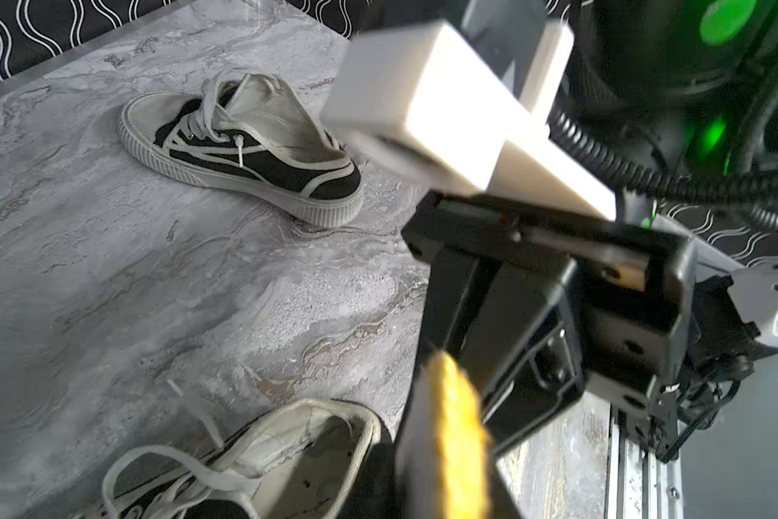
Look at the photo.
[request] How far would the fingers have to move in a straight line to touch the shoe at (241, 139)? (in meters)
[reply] 0.327
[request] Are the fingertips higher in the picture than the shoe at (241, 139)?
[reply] no
